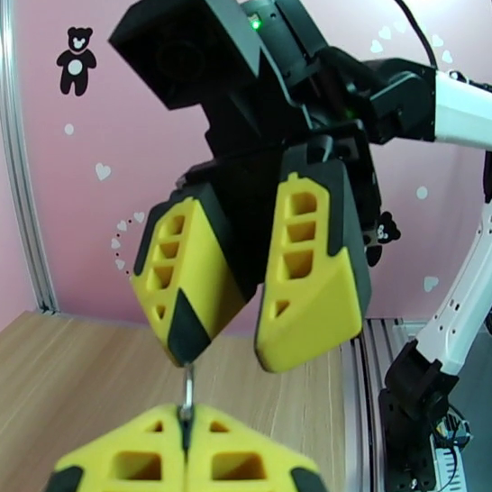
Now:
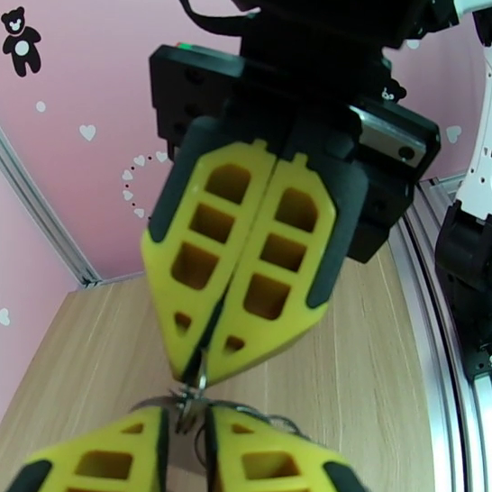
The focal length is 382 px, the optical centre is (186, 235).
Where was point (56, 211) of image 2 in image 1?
[42, 231]
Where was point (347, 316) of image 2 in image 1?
[287, 416]
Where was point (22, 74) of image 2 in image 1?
[65, 91]
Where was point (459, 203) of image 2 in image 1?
[415, 342]
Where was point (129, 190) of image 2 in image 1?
[118, 240]
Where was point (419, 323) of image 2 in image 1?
[351, 438]
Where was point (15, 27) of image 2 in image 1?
[77, 45]
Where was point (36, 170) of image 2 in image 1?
[39, 186]
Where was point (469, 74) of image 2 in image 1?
[463, 233]
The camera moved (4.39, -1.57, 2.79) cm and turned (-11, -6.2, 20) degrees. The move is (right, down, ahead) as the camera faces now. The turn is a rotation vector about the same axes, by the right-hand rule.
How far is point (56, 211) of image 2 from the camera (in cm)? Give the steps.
Match in image 1: (42, 231)
Lens distortion: too large to triangulate
Estimated depth ≈ 85.0 cm
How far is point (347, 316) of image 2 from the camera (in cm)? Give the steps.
Match in image 1: (287, 416)
Lens distortion: too large to triangulate
Estimated depth ≈ 46.5 cm
